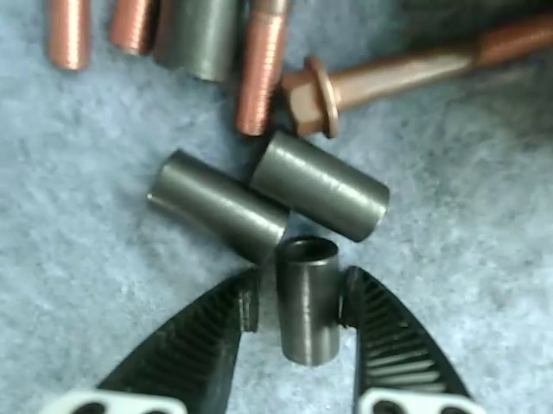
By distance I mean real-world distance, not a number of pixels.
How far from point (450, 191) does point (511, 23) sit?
0.045 meters

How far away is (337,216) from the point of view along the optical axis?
3.85 inches

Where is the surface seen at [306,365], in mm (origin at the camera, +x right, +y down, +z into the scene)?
(6, 46, 113)

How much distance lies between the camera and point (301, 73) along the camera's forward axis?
9.1 centimetres

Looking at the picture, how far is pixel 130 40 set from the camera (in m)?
0.090

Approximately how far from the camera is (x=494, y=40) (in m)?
0.093

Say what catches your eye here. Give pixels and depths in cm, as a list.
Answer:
- sleeve [308,323]: 10.6 cm
- sleeves [320,185]: 9.6 cm

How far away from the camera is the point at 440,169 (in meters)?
0.111

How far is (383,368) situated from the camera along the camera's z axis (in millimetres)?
84

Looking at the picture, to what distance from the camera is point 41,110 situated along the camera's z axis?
10.2 centimetres

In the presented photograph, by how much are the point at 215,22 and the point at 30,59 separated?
0.170ft

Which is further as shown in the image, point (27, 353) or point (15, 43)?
point (27, 353)

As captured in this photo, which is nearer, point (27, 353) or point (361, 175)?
point (361, 175)

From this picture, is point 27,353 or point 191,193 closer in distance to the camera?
point 191,193

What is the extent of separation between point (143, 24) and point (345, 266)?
84 millimetres

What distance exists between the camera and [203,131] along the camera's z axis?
105 millimetres

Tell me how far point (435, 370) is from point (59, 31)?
0.370ft

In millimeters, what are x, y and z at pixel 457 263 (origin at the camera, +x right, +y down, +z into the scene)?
(53, 17, 121)
